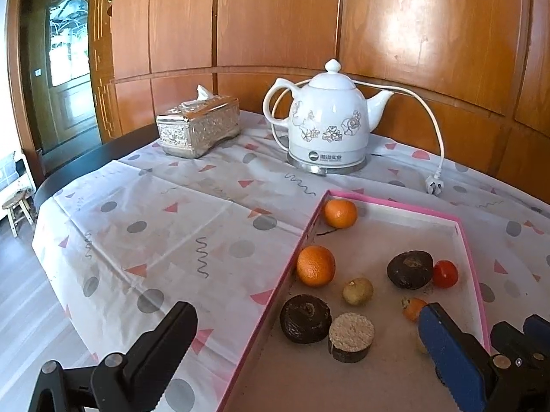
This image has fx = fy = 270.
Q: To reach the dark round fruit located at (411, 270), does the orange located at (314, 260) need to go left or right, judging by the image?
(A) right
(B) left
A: A
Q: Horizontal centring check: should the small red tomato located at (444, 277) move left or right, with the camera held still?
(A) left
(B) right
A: A
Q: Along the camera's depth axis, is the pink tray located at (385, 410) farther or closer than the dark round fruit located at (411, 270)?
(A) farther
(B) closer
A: B
